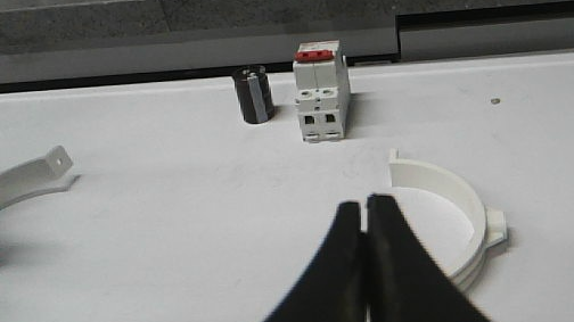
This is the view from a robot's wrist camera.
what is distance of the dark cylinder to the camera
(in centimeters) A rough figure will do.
49 cm.

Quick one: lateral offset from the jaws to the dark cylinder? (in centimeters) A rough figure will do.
Left by 10 cm.

